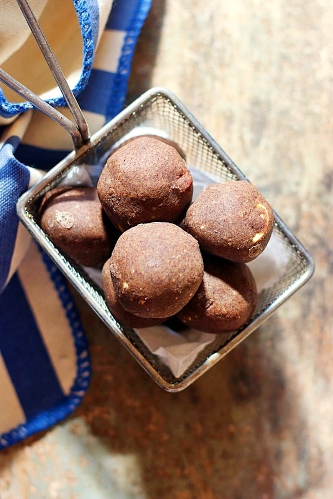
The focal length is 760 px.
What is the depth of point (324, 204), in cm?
39.6
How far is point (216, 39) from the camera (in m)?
0.396
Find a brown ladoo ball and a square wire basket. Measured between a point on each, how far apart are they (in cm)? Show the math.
Brown ladoo ball: pixel (145, 184), depth ≈ 30.4 cm
Square wire basket: pixel (203, 161), depth ≈ 36.6 cm
Gap in the image plane ≈ 3.1 cm
Depth gap = 36.6 − 30.4 = 6.2 cm
Distance = √(gap in the image plane² + depth gap²) = √(3.1² + 6.2²) = 6.9 cm
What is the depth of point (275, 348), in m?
0.395
